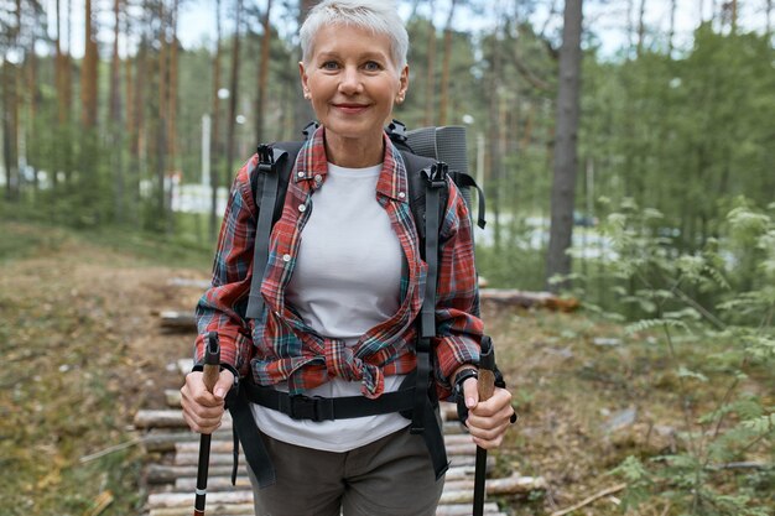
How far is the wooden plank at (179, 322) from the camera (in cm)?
671.1
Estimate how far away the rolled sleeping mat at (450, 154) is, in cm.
217.6
